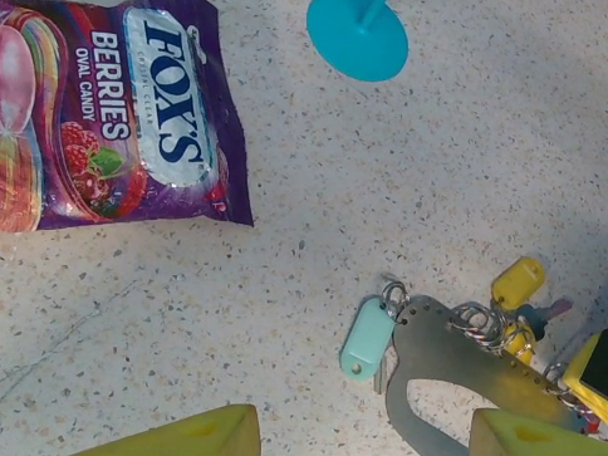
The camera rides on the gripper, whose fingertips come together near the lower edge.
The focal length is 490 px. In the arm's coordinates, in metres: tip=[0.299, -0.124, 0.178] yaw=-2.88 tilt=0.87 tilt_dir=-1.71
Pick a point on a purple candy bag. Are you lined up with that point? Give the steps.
Purple candy bag: pixel (97, 117)
Spot straight below the gripper: (223, 420)
Offset right in the picture ≈ -0.074 m
Offset up in the picture ≈ 0.132 m
Picture right, in the arm's axes = (cos(yaw), sin(yaw)) = (cos(-2.88), sin(-2.88)) = (-0.966, -0.259)
Picture up, in the arm's axes = (-sin(yaw), cos(yaw)) = (0.259, -0.966)
Move = offset right × picture right + offset up × picture up = -0.074 × (-0.966, -0.259) + 0.132 × (0.259, -0.966) = (0.106, -0.108) m
Goal = tip + move = (0.299, -0.124) + (0.106, -0.108) = (0.405, -0.232) m
Distance to move = √(0.106² + (-0.108)²) = 0.151 m
Lined up (within 0.02 m)? 0.151 ≥ 0.02, so no
